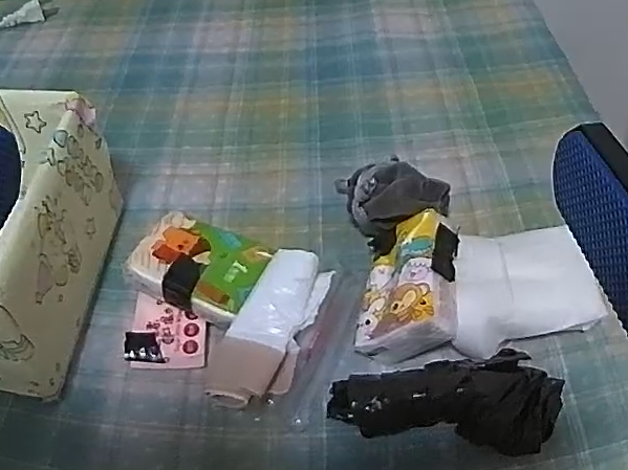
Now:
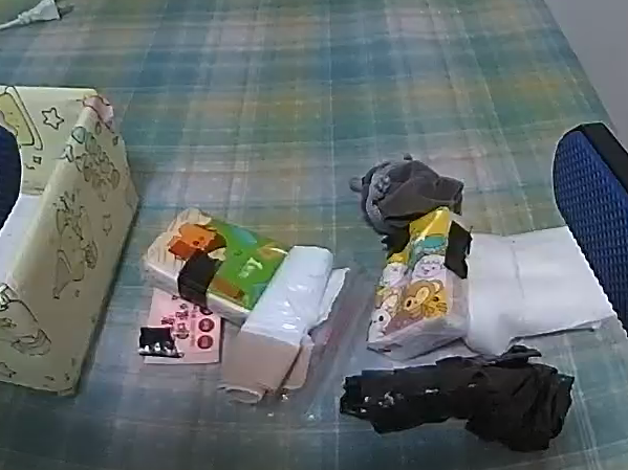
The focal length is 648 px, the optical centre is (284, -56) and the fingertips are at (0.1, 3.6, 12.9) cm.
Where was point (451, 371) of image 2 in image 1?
[439, 375]
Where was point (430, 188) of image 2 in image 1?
[416, 190]
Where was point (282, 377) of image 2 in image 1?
[268, 381]
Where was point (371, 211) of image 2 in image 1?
[357, 213]
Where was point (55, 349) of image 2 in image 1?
[38, 354]
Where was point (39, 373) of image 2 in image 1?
[23, 378]
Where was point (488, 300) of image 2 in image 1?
[476, 303]
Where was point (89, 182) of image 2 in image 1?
[72, 186]
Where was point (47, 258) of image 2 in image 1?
[29, 262]
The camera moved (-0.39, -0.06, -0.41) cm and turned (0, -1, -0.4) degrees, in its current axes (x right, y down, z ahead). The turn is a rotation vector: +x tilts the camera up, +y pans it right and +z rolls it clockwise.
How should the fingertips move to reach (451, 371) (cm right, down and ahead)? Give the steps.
In image 1: (439, 375)
Lens distortion: too large to triangulate
Depth ≈ 23.8 cm
Right of the camera ≈ 7.5 cm
Down from the camera ≈ 19.2 cm
From the fingertips = (right, down, depth) − fingertips = (7.5, 19.2, 23.8) − (0.1, 3.6, 12.9) = (7.4, 15.6, 10.9) cm
Would closing now pinch that exact spot? no
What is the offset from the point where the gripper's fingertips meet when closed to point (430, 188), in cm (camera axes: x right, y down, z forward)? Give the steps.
In image 1: (416, 190)
Lens distortion: too large to triangulate
Depth ≈ 33.0 cm
Right of the camera ≈ 8.0 cm
Down from the camera ≈ 13.4 cm
From the fingertips = (right, down, depth) − fingertips = (8.0, 13.4, 33.0) − (0.1, 3.6, 12.9) = (7.9, 9.8, 20.1) cm
Would closing now pinch that exact spot? no
